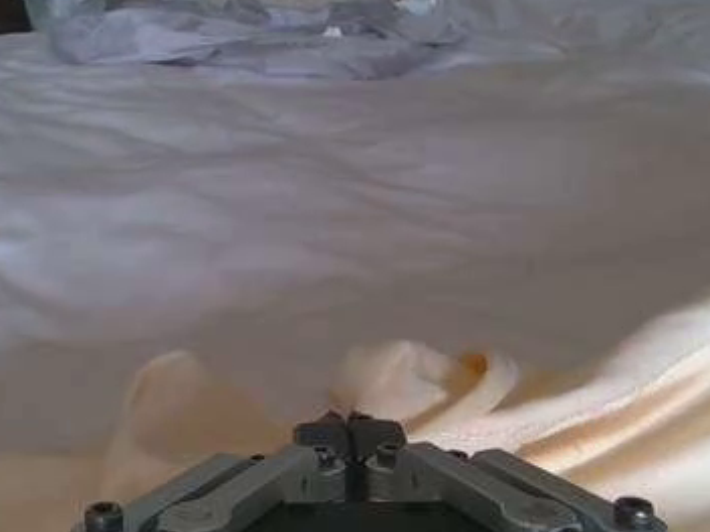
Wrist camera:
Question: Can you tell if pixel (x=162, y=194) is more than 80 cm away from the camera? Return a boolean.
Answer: false

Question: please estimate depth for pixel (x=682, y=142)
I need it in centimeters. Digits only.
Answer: 74

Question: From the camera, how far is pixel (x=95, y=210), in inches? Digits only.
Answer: 22

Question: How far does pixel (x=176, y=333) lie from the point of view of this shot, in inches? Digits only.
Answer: 18

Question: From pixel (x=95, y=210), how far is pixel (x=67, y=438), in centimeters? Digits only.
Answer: 24

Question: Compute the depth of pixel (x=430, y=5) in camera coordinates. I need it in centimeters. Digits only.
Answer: 171

